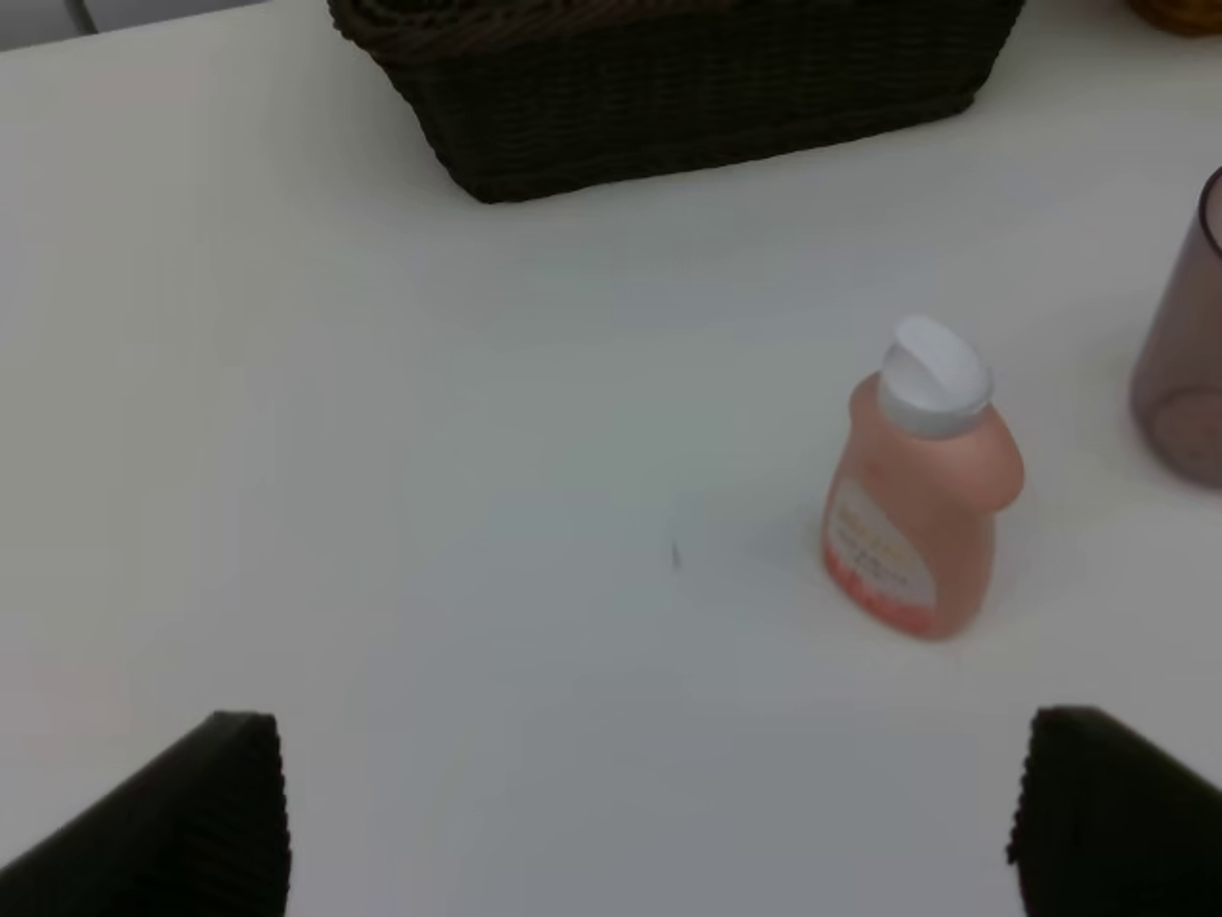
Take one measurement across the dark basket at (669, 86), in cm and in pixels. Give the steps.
True span ~ 24.4 cm
Edge pixels: (407, 102), (972, 102)
Apparent span = 972 - 407 = 565 px
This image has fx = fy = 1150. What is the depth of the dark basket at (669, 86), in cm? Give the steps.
Depth = focal length * true span / apparent span = 1150 * 24.4 / 565 = 49.7 cm
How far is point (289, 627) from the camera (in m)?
0.382
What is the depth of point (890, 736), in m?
0.353
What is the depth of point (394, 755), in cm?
35.6
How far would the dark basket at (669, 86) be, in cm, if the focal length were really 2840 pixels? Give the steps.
Depth = focal length * true span / apparent span = 2840 * 24.4 / 565 = 122.6 cm
